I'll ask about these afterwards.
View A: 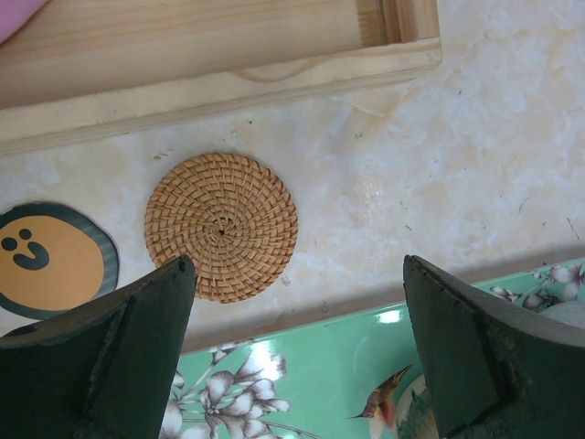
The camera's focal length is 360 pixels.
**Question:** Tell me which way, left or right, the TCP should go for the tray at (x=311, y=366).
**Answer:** Right

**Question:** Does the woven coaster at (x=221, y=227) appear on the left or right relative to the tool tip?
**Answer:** Left

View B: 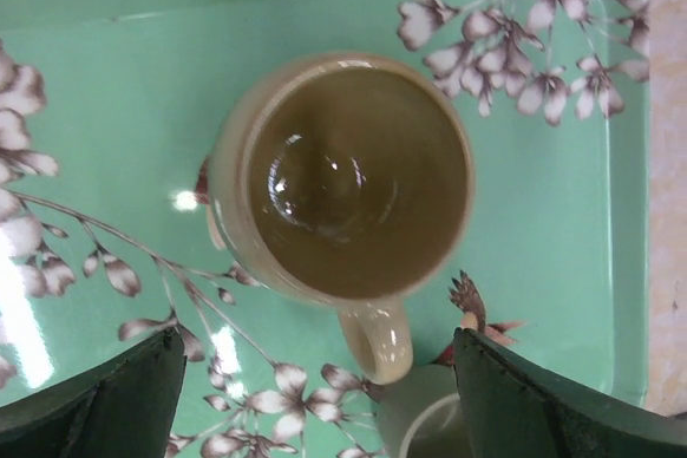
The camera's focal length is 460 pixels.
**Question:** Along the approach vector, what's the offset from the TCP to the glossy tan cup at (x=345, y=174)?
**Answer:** Around 108 millimetres

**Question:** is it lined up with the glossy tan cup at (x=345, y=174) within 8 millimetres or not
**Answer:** No

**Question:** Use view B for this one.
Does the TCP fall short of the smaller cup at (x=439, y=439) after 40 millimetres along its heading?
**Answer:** No

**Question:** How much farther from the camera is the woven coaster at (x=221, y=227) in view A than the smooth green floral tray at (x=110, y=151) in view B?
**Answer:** 35 millimetres

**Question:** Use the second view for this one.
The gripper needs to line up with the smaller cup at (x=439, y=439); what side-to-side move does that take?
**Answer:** Right 73 millimetres

